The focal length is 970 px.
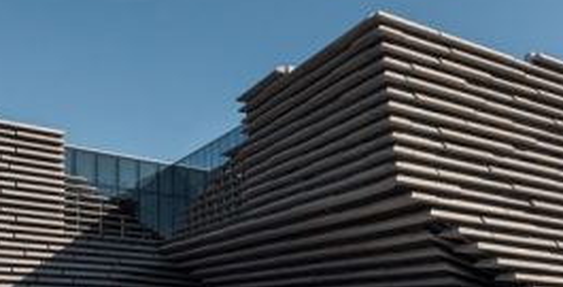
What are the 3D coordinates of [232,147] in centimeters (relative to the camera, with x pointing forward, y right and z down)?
(4167, -200, 17)

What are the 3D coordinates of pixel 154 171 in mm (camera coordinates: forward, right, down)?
(49547, -6183, 1346)

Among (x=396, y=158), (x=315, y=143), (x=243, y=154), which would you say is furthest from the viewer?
(x=243, y=154)

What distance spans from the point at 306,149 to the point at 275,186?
2790 mm

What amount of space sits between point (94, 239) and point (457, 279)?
1918 cm

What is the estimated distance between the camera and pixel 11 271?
40.5 meters

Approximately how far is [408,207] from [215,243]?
1326 centimetres

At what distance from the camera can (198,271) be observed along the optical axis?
43.7 metres

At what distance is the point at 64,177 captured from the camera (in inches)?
1714

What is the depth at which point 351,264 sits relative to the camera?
1322 inches

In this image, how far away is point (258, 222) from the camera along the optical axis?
35631 mm

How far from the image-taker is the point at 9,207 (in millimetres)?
41038

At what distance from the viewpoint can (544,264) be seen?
2911 centimetres

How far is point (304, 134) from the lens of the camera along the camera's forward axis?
32976 mm

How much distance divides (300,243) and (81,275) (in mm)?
12068

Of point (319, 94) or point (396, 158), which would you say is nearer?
point (396, 158)

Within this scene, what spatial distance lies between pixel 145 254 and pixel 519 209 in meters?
20.6

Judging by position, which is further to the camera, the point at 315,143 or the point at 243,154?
the point at 243,154

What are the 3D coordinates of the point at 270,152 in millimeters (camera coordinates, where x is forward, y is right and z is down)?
(35858, -350, 307)

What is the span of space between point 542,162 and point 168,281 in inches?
804

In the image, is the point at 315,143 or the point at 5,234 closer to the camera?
the point at 315,143

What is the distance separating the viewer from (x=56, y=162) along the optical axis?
42.7m

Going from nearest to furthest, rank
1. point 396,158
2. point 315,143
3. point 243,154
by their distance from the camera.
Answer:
point 396,158, point 315,143, point 243,154
